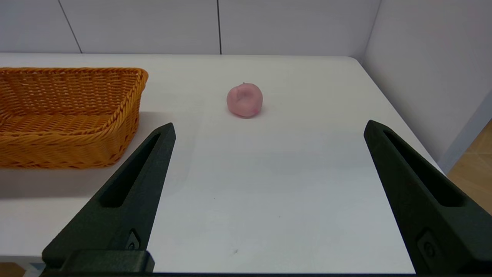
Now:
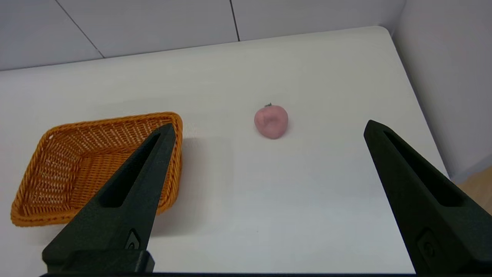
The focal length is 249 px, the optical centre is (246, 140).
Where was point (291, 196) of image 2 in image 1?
[261, 166]
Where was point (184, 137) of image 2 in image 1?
[148, 110]
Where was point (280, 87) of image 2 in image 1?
[257, 85]
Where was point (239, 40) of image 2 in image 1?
[220, 53]
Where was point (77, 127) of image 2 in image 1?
[22, 70]
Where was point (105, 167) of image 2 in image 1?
[40, 127]
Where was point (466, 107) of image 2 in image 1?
[439, 88]
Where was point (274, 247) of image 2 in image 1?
[233, 215]
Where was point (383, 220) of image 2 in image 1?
[371, 192]
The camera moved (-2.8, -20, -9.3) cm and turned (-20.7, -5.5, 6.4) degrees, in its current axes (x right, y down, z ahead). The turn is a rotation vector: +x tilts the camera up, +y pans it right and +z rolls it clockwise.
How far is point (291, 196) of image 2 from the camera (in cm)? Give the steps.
Same point in image 1: (261, 166)
Lens distortion: small
With the camera's turn undone = (261, 166) rotated by (20.7, 5.5, -6.4) degrees = (284, 71)
Disparity in y = 71 - 196 = -125 px
Pixels from centre = 71 - 140 = -69 px
Depth = (focal length * move down - pixels from centre * move ahead) / disparity = (249 * (-20) - (-69) * (-9.3)) / (-125) = (-4980 - 641.7) / (-125) = -5621.7 / (-125) = 45.0 cm
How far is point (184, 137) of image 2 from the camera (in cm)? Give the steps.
Same point in image 1: (148, 110)
Lens distortion: small
With the camera's turn undone = (148, 110) rotated by (20.7, 5.5, -6.4) degrees = (158, 24)
Disparity in y = 24 - 137 = -113 px
Pixels from centre = 24 - 140 = -116 px
Depth = (focal length * move down - pixels from centre * move ahead) / disparity = (249 * (-20) - (-116) * (-9.3)) / (-113) = (-4980 - 1078.8) / (-113) = -6058.8 / (-113) = 53.6 cm
